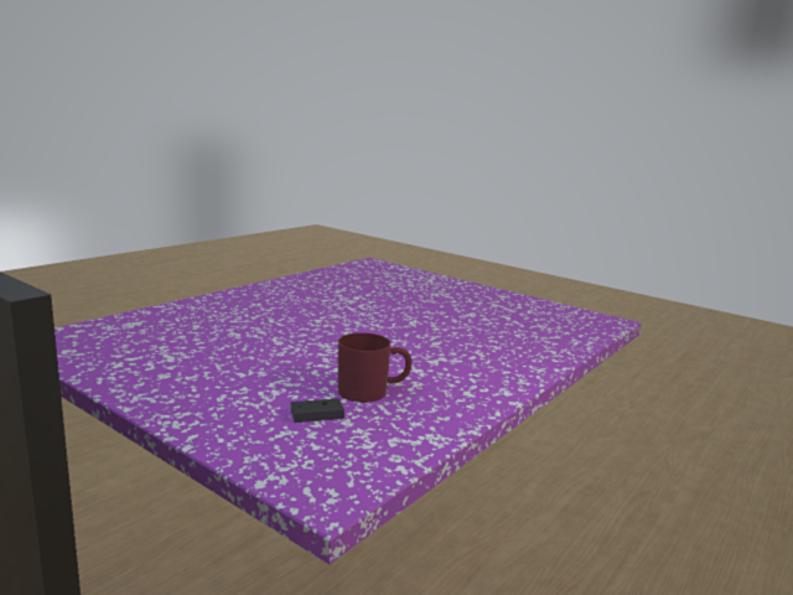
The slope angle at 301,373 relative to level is 0°.
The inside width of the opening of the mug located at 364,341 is 7.0 cm.
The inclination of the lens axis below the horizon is 17°.
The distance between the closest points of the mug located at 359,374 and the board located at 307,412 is 2.3 cm.
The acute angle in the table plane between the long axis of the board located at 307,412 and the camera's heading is 73°.
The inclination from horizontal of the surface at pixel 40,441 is 90°.
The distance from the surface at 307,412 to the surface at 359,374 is 9.1 cm.
